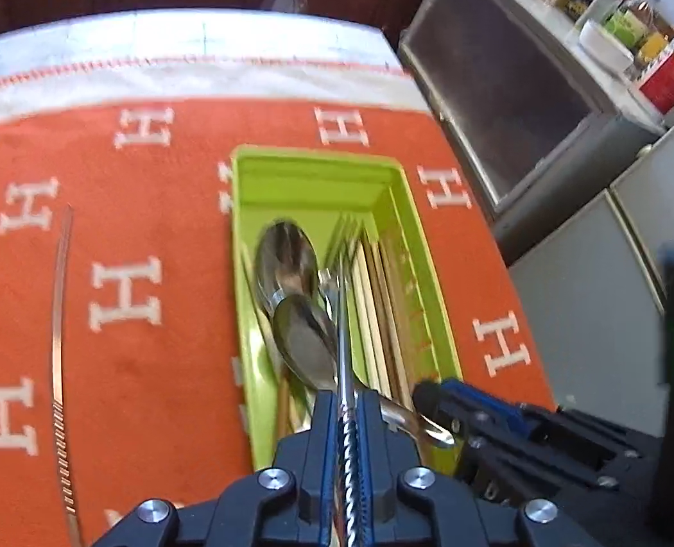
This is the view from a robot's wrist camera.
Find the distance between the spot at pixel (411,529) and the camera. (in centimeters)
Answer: approx. 6.7 cm
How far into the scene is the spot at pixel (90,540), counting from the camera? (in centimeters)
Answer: approx. 14.7 cm
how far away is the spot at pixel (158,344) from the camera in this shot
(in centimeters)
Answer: approx. 21.5 cm
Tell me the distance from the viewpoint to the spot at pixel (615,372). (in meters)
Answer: approx. 0.495 m
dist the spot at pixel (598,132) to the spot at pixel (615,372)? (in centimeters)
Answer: approx. 38.1 cm
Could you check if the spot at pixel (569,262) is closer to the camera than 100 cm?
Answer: yes
